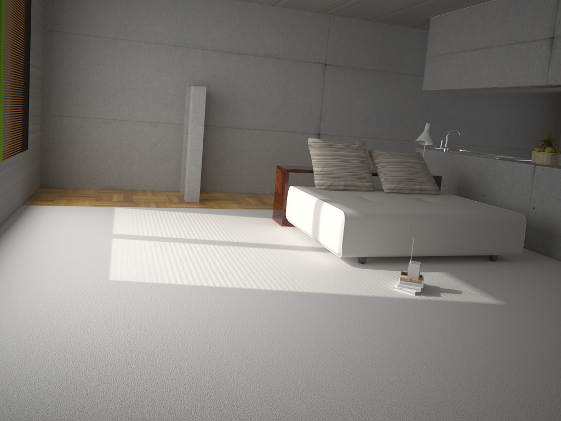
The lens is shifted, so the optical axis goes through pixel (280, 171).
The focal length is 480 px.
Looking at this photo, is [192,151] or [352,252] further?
[192,151]

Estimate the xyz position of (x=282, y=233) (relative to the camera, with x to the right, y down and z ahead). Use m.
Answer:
(0.03, 0.72, 5.61)

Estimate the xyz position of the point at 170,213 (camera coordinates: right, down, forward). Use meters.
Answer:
(-1.41, 0.53, 6.20)

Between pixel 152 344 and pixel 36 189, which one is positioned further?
pixel 36 189

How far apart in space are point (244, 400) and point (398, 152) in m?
4.56

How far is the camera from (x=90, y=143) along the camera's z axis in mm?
7420

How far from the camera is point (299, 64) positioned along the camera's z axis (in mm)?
8279

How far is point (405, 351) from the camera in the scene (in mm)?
2921

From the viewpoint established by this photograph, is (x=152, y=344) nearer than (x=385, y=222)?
Yes

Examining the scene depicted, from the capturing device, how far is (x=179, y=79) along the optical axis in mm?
7707

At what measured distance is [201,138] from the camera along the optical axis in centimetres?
698

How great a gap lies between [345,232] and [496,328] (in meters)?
1.52

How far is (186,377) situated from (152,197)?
5.00 m

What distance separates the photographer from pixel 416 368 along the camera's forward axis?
2724 millimetres

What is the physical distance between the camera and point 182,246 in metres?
4.76

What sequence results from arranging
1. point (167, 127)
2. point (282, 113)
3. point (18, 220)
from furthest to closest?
point (282, 113), point (167, 127), point (18, 220)

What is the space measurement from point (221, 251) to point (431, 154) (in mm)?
4412

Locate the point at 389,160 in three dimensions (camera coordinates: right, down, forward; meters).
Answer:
(1.38, -0.14, 6.14)

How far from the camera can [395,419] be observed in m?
2.23

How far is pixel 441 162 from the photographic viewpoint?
7.49 meters

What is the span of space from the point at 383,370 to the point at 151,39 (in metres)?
6.31

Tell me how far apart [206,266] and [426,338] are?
1934mm

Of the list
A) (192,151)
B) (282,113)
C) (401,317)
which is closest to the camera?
(401,317)
